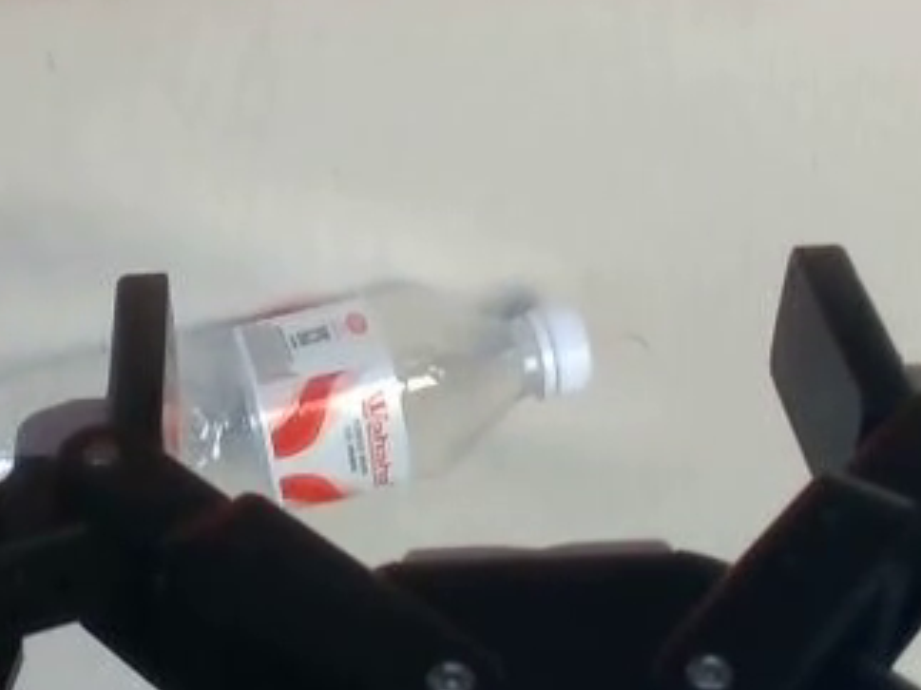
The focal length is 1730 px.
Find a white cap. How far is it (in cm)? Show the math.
Location: (557, 329)
Edge pixels: (550, 305), (571, 391)
Size in the image = √((571 - 550)² + (391 - 305)²) = 89 px
Actual size ≈ 3.1 cm
Depth = focal length × actual size / size in the image = 1730 × 3.1 / 89 = 60.3 cm
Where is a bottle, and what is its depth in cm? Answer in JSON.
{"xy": [349, 397], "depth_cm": 58.2}
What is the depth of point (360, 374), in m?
0.582
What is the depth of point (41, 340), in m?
0.614
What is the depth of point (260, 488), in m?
0.598
